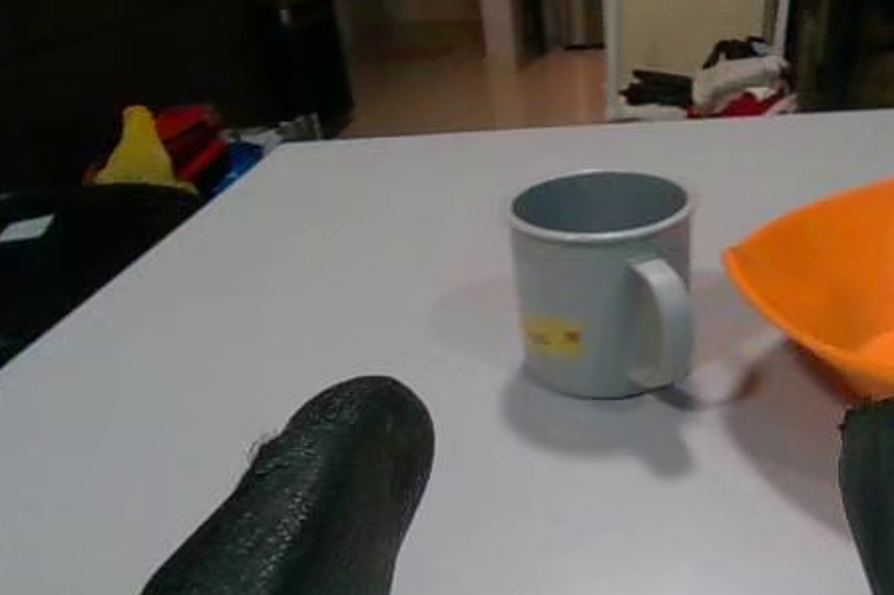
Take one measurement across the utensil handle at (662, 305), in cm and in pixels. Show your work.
Real size ≈ 4.8 cm
Endpoints: (662, 259), (664, 384)
Size in pixels = √((664 − 662)² + (384 − 259)²) = 125 px
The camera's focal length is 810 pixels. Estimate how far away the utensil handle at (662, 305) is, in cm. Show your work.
Distance = focal length × real size ÷ size in pixels = 810 × 4.8 ÷ 125 = 31.1 cm
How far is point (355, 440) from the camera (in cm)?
8.1
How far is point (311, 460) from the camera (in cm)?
7.5
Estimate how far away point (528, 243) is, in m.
0.307
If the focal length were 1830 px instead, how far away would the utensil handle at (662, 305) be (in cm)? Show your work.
Distance = focal length × real size ÷ size in pixels = 1830 × 4.8 ÷ 125 = 70.3 cm
